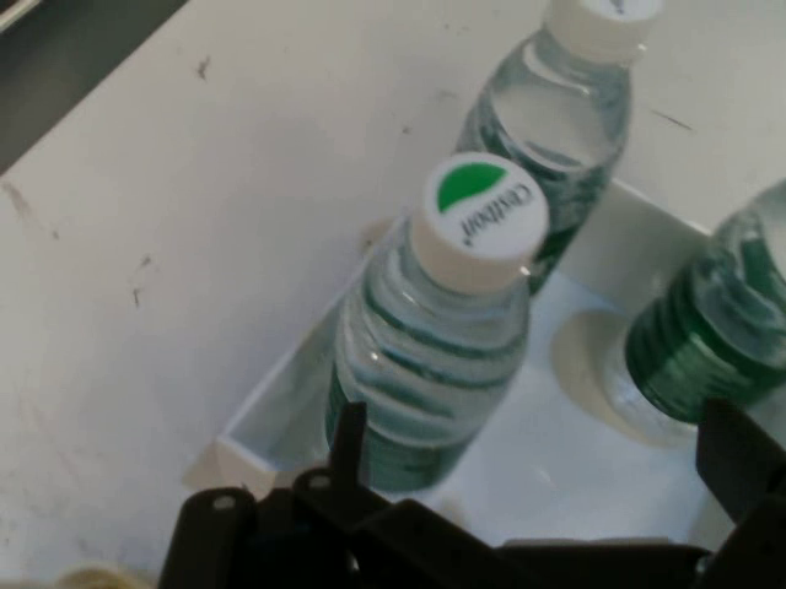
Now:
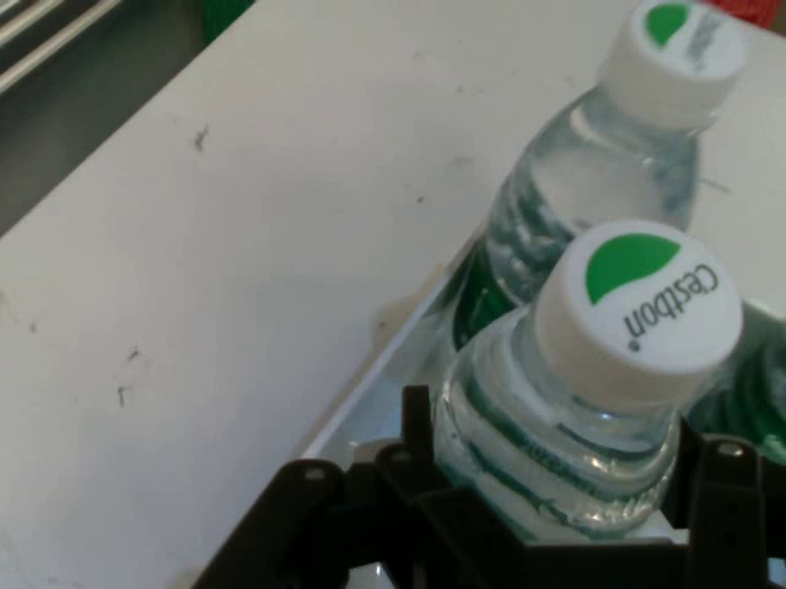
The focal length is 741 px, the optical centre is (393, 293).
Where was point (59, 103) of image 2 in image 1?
[66, 33]
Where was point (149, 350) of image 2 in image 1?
[158, 258]
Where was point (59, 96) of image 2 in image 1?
[67, 25]
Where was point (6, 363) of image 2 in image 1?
[32, 266]
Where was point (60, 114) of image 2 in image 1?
[68, 43]
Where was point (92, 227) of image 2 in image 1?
[105, 148]
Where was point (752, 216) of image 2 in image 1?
[710, 153]
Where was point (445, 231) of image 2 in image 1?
[427, 160]
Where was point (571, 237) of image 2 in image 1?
[523, 158]
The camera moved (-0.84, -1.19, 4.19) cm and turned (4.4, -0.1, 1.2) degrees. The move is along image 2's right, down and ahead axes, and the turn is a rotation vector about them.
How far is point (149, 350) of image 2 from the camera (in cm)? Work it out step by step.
Match in image 1: (158, 258)
Lens distortion: small
With the camera's turn undone = (158, 258) rotated by (-4.4, 0.1, -1.2) degrees = (159, 320)
Disparity in y = 320 - 350 = -30 px
Pixels from centre = 320 - 293 = 27 px
Depth = (focal length × move down - pixels from centre × move ahead) / disparity = (741 × (-1.19) - 27 × 4.19) / (-30) = (-881.79 - 113.13) / (-30) = -994.92 / (-30) = 33.2 cm
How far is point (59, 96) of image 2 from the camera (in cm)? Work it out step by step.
Match in image 1: (67, 25)
Lens distortion: small
With the camera's turn undone = (67, 25) rotated by (-4.4, 0.1, -1.2) degrees = (71, 95)
Disparity in x = 71 - 59 = 12 px
Pixels from centre = 71 - 393 = -322 px
Depth = (focal length × move right - pixels from centre × move ahead) / disparity = (741 × (-0.84) - (-322) × 4.19) / 12 = (-622.44 - (-1349.18)) / 12 = 726.74 / 12 = 60.6 cm
